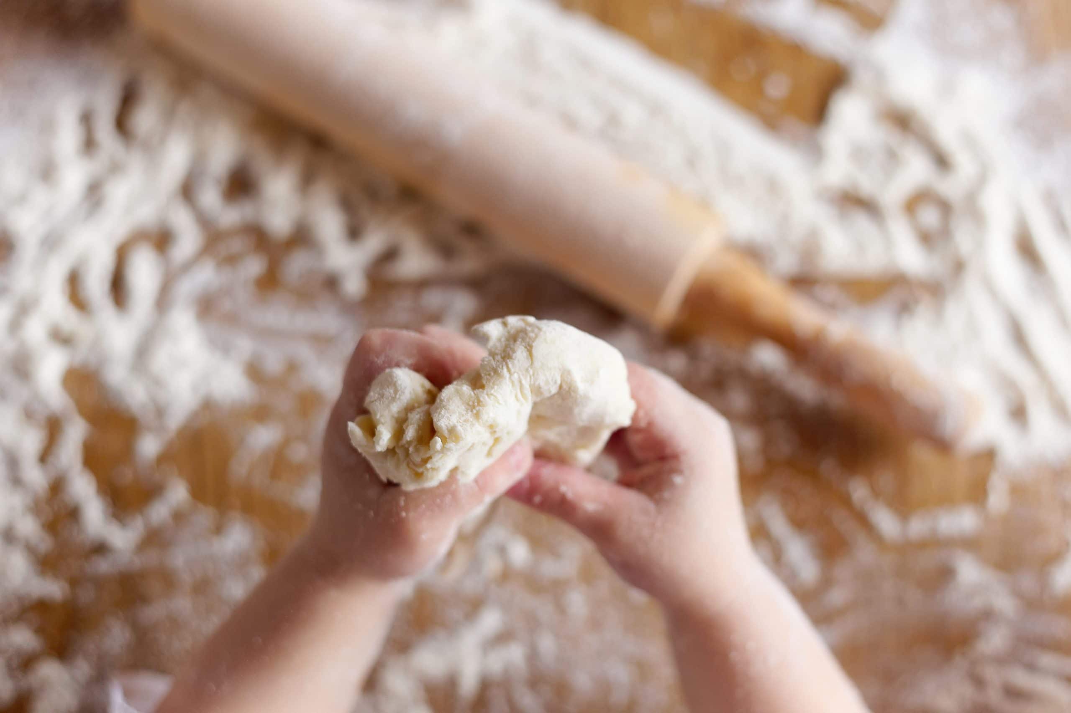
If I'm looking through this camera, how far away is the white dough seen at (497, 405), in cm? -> 39.7 centimetres.
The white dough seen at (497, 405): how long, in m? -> 0.100 metres.
